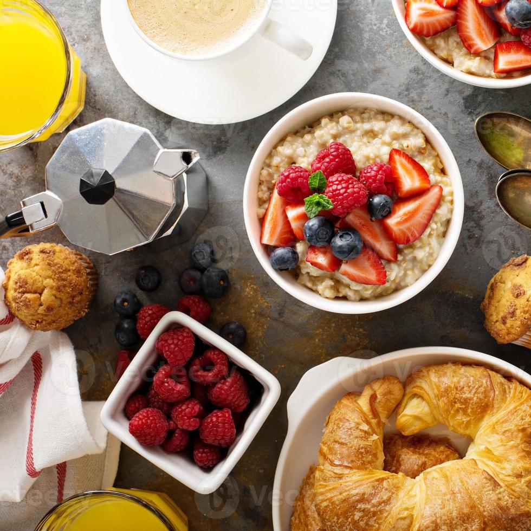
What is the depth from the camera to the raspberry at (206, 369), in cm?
77.6
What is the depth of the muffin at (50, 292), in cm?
78.7
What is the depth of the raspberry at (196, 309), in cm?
80.7
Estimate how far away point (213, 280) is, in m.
0.808
